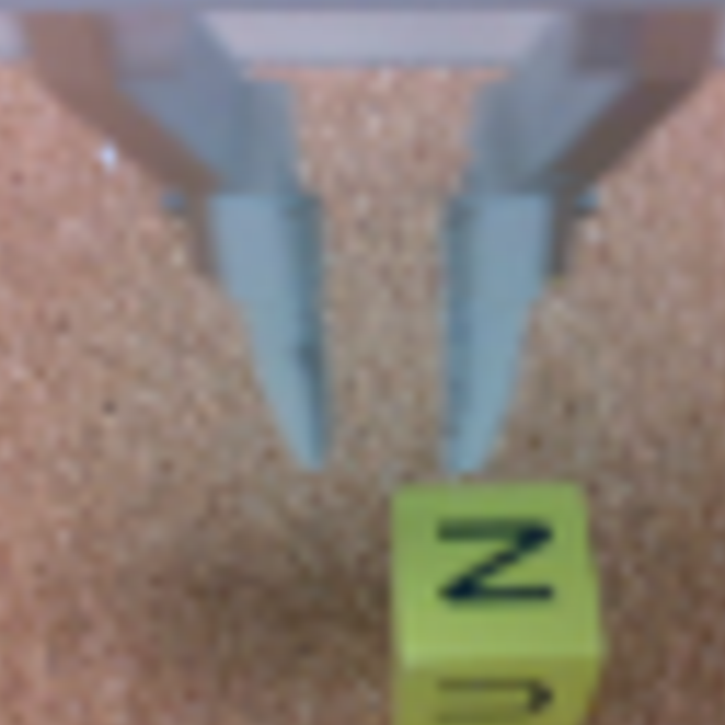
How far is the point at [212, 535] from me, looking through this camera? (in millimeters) 253
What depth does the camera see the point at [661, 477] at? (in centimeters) 25.8
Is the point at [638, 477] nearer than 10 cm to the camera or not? No
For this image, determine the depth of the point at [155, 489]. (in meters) 0.260
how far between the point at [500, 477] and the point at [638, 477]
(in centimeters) 3.0
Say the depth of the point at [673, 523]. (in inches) 9.9
